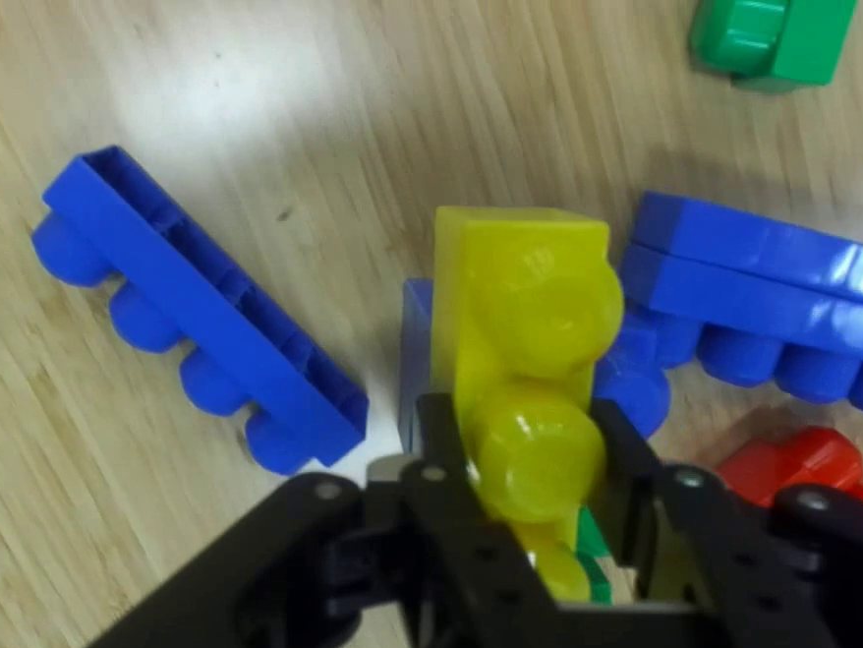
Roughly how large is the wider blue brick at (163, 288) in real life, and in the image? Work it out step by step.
True span ≈ 12.1 cm
Edge pixels: (56, 180), (334, 462)
Span in the image = √((334 − 56)² + (462 − 180)²) = 396 px
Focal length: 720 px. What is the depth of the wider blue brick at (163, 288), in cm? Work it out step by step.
Distance = focal length × true span ÷ span in the image = 720 × 12.1 ÷ 396 = 22.0 cm
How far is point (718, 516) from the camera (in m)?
0.112
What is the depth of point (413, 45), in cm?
23.9
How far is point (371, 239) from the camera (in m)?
0.255
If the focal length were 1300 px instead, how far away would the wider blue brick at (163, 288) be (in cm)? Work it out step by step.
Distance = focal length × true span ÷ span in the image = 1300 × 12.1 ÷ 396 = 39.7 cm
